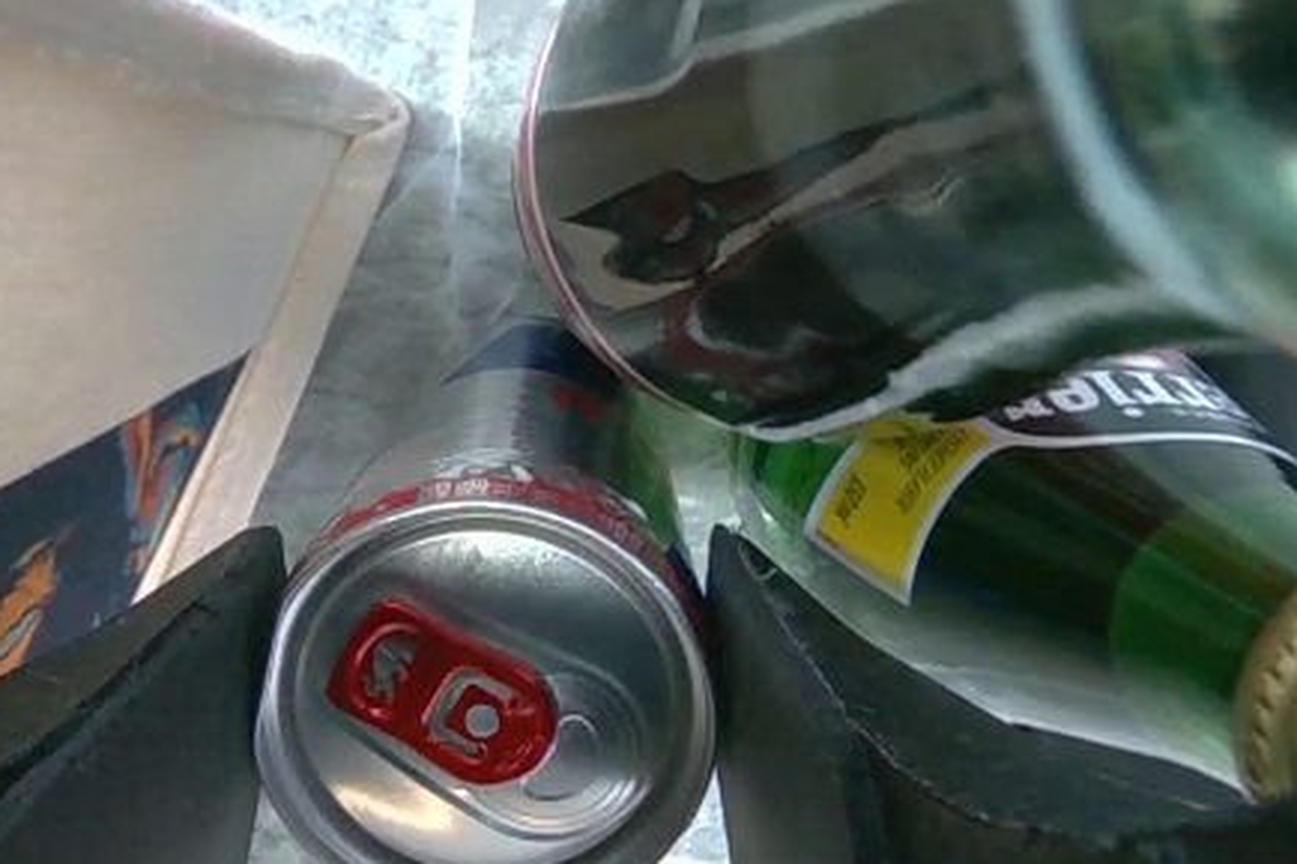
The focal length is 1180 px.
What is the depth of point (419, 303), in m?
0.259
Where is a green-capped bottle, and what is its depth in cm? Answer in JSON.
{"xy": [1113, 539], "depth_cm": 11.8}
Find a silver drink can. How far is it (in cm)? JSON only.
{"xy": [488, 721], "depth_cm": 12.4}
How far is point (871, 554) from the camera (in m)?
0.154
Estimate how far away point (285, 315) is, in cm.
24.8
